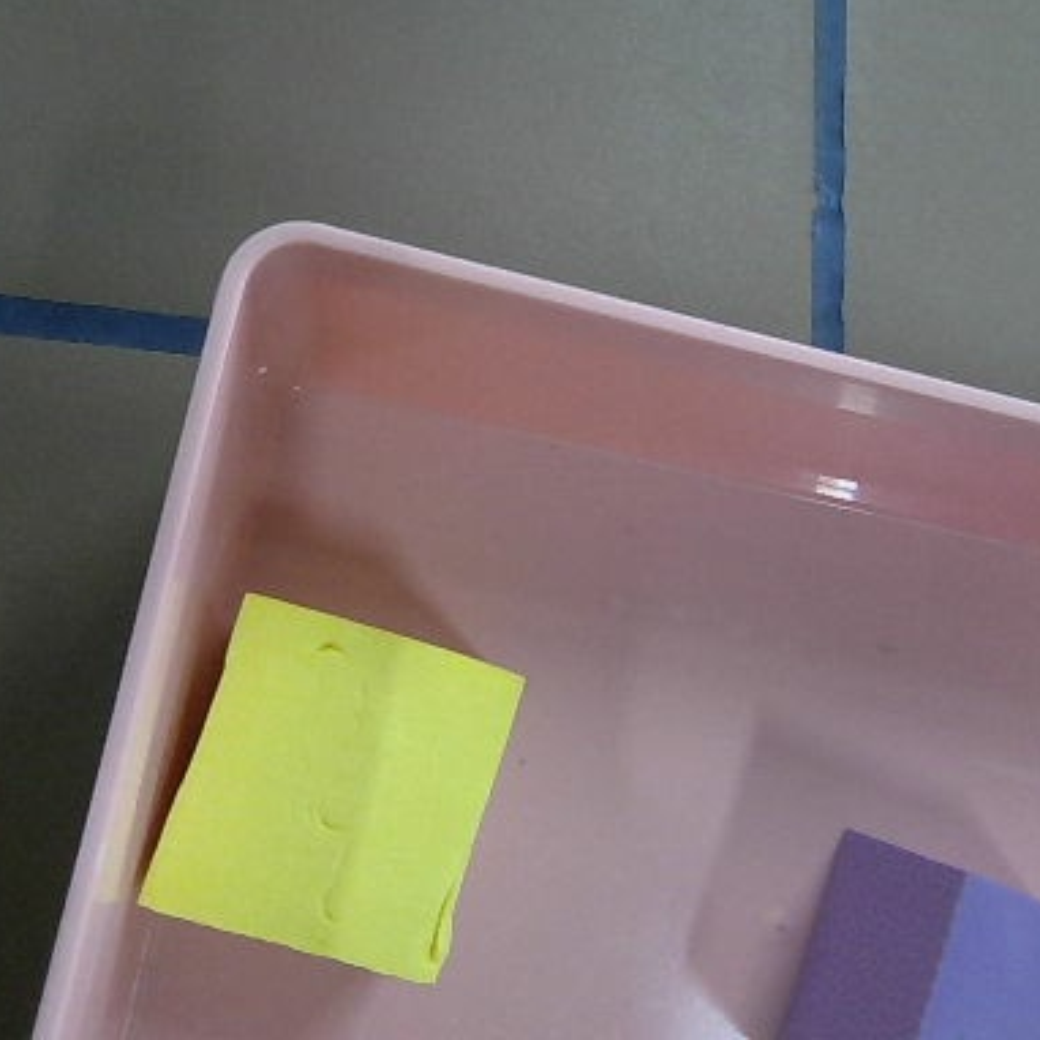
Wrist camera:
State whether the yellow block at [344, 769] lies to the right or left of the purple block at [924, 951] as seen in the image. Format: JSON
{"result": "left"}
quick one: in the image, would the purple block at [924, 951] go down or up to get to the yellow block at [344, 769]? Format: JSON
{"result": "up"}
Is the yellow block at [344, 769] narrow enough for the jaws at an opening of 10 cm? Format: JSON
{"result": true}
